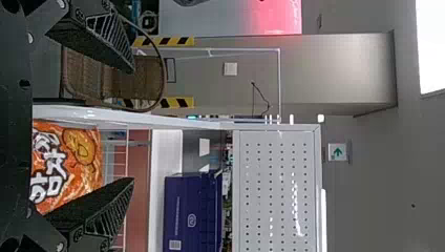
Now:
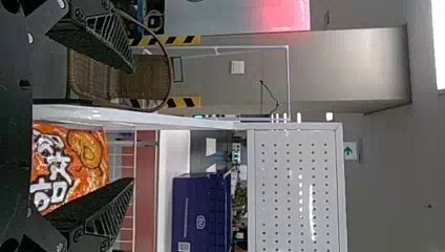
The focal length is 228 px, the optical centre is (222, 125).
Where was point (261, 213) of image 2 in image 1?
[245, 210]
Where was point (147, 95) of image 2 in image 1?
[140, 95]
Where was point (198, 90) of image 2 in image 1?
[192, 91]
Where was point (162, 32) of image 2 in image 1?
[156, 32]
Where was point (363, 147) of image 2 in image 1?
[352, 148]
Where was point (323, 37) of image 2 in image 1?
[314, 41]
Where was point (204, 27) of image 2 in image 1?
[198, 29]
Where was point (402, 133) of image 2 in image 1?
[388, 136]
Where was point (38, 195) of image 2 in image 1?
[35, 189]
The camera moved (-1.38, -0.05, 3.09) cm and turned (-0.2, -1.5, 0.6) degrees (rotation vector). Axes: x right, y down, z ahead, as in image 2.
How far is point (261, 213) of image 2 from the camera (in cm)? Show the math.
Same point in image 1: (245, 210)
Lens distortion: small
Corrected for the turn = (245, 210) rotated by (0.2, 1.5, -0.6) degrees = (252, 209)
Shift in x = 252 - 261 = -9 px, too small to triangulate
Estimated depth ≈ 43.1 cm
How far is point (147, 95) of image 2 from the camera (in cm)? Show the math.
Same point in image 1: (140, 95)
Lens distortion: small
Corrected for the turn = (140, 95) rotated by (0.2, 1.5, -0.6) degrees = (146, 95)
Shift in x = 146 - 147 = -1 px, too small to triangulate
Estimated depth ≈ 150.2 cm
